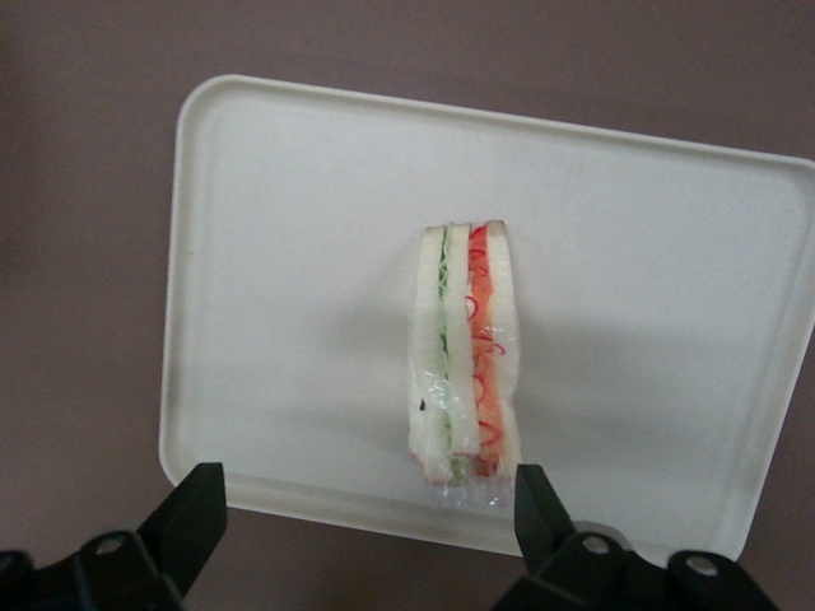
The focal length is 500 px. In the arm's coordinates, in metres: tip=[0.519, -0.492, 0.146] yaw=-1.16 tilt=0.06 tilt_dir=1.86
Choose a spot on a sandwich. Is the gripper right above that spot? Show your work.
Sandwich: at (464, 362)
Going straight down, the gripper lands at: (403, 361)
Gap right in the picture ≈ 0.034 m
Gap up in the picture ≈ 0.015 m
Picture right, in the arm's axes = (cos(yaw), sin(yaw)) = (cos(-1.16), sin(-1.16)) = (0.399, -0.917)
Picture up, in the arm's axes = (-sin(yaw), cos(yaw)) = (0.917, 0.399)
Move = gap right · picture right + gap up · picture up = 0.034 · (0.399, -0.917) + 0.015 · (0.917, 0.399) = (0.027, -0.025) m
New position = tip + move = (0.519, -0.492) + (0.027, -0.025) = (0.546, -0.517) m
Distance to move = √(0.027² + (-0.025)²) = 0.037 m
Lined up (within 0.02 m)? 0.037 ≥ 0.02, so no
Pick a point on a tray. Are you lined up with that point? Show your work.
Tray: at (282, 256)
Going straight down, the gripper lands at: (403, 361)
Gap right in the picture ≈ -0.071 m
Gap up in the picture ≈ 0.064 m
Picture right, in the arm's axes = (cos(yaw), sin(yaw)) = (cos(-1.16), sin(-1.16)) = (0.399, -0.917)
Picture up, in the arm's axes = (-sin(yaw), cos(yaw)) = (0.917, 0.399)
Move = gap right · picture right + gap up · picture up = -0.071 · (0.399, -0.917) + 0.064 · (0.917, 0.399) = (0.030, 0.091) m
New position = tip + move = (0.519, -0.492) + (0.030, 0.091) = (0.549, -0.401) m
Distance to move = √(0.030² + 0.091²) = 0.096 m
Lined up (within 0.02 m)? 0.096 ≥ 0.02, so no
